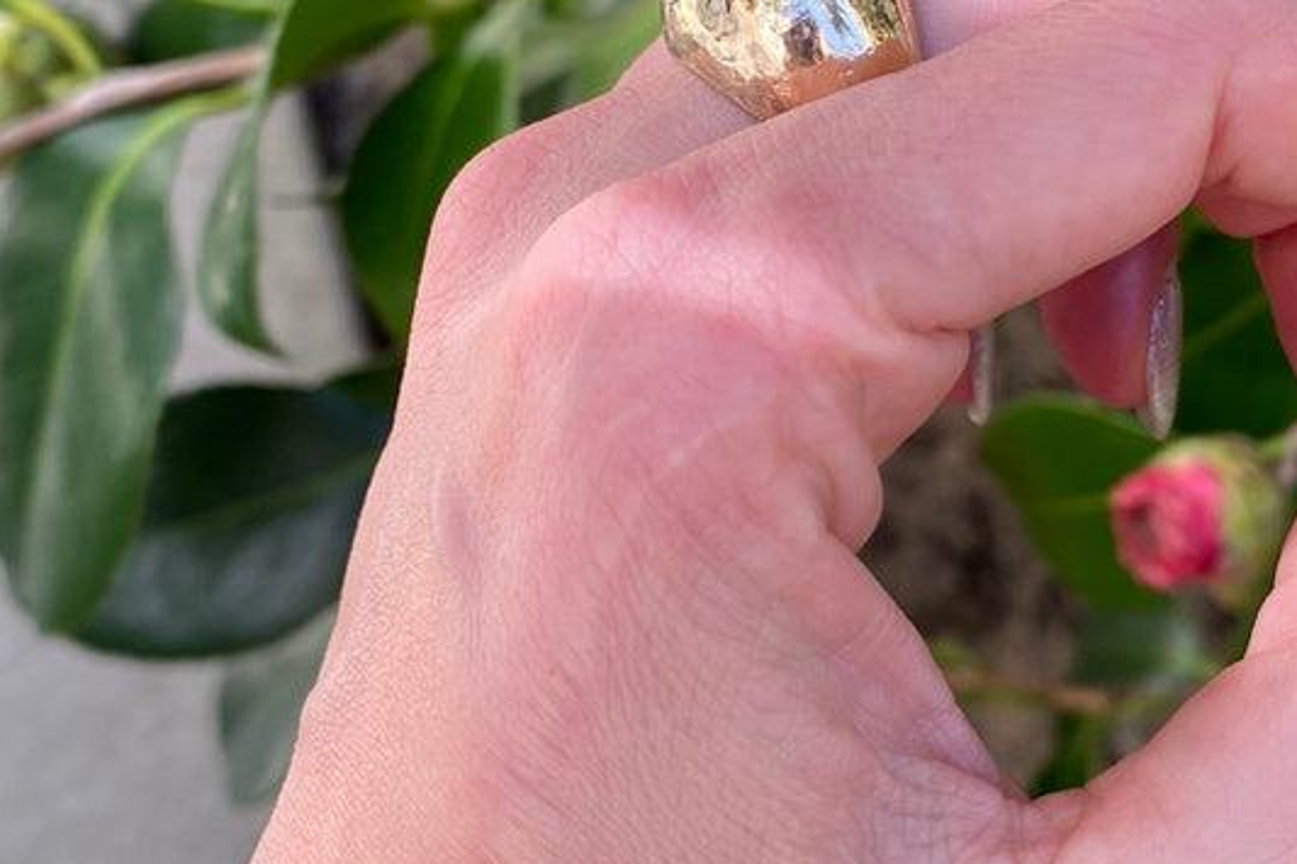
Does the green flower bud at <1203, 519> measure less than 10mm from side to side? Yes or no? no
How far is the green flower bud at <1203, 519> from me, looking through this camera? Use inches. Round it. Around 13in.
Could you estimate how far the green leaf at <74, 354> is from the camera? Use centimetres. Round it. Maybe 34cm.
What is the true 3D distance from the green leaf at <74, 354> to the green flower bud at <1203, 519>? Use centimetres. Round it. approx 14cm
